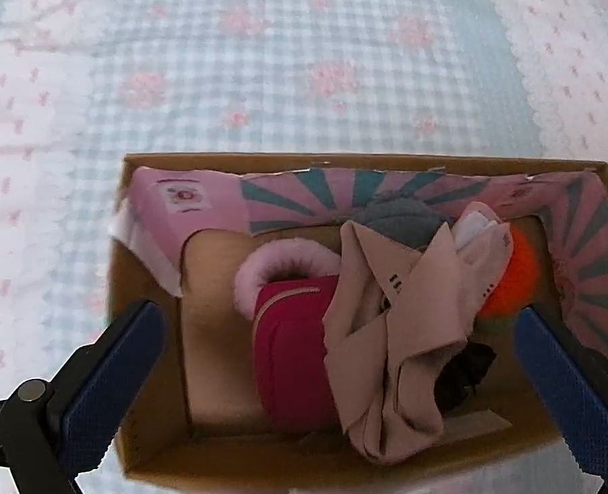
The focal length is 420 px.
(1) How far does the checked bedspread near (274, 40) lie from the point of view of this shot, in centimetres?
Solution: 35 centimetres.
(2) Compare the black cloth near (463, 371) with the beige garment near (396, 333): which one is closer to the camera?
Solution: The beige garment.
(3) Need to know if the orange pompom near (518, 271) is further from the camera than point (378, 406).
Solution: Yes.
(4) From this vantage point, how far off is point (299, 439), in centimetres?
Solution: 25 centimetres.
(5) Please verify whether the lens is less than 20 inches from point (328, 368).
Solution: Yes.
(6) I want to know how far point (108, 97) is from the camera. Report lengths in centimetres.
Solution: 33 centimetres.
